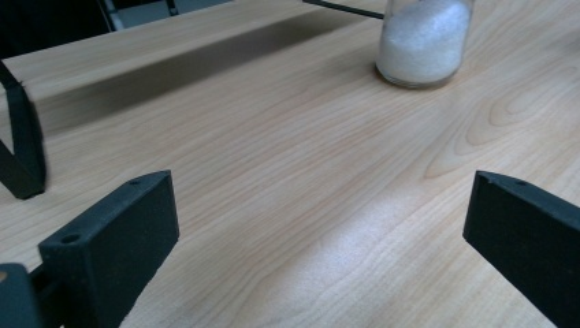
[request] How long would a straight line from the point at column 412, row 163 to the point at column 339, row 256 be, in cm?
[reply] About 6.4 cm
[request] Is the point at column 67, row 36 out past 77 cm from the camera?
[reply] Yes
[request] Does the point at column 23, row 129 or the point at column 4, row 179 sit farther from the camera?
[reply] The point at column 23, row 129
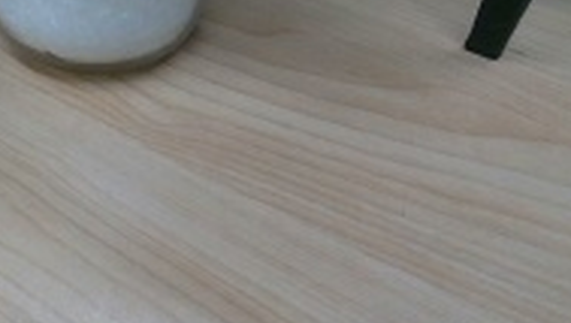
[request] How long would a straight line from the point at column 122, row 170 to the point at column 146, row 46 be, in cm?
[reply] About 3.9 cm
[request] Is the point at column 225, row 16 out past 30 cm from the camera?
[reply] No
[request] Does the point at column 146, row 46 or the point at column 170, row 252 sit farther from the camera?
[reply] The point at column 146, row 46
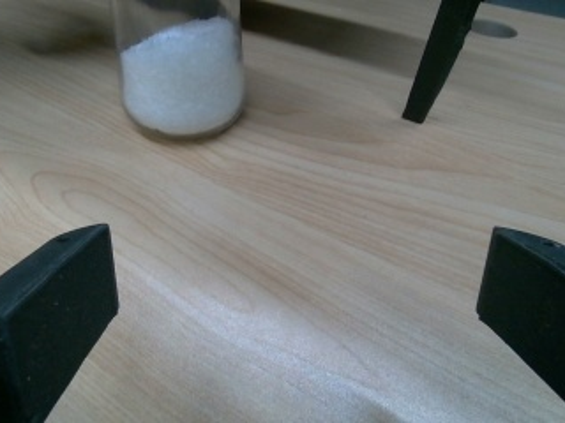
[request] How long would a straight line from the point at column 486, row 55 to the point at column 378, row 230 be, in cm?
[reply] About 21.6 cm
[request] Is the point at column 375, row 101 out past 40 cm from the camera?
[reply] No
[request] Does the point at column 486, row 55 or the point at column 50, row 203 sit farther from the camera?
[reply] The point at column 486, row 55
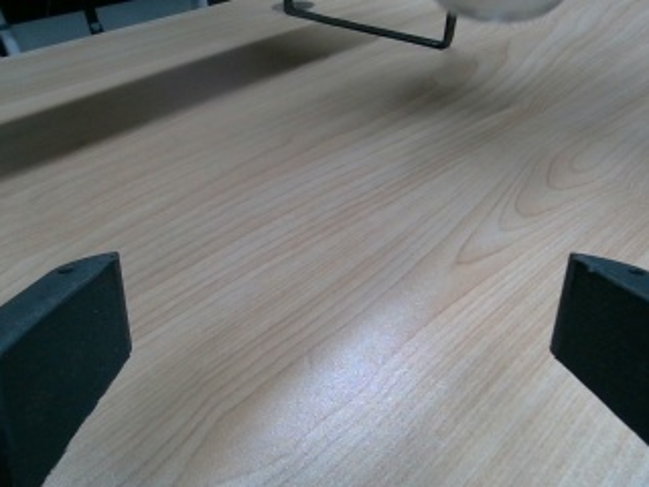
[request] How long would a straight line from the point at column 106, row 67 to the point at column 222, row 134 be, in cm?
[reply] About 15.0 cm
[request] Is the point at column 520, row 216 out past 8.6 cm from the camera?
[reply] Yes
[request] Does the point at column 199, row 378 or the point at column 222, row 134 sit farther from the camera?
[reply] The point at column 222, row 134
